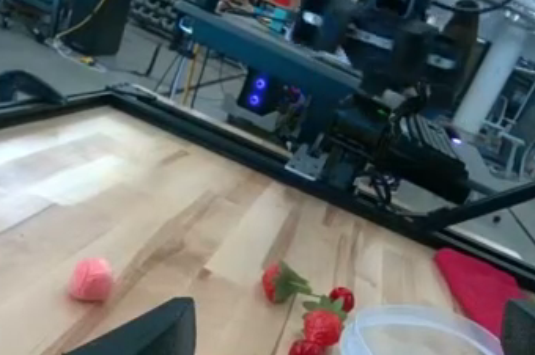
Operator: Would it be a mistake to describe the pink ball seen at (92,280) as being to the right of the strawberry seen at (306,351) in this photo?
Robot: Yes
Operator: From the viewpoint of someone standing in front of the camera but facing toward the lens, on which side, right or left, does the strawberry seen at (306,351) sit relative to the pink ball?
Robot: Left
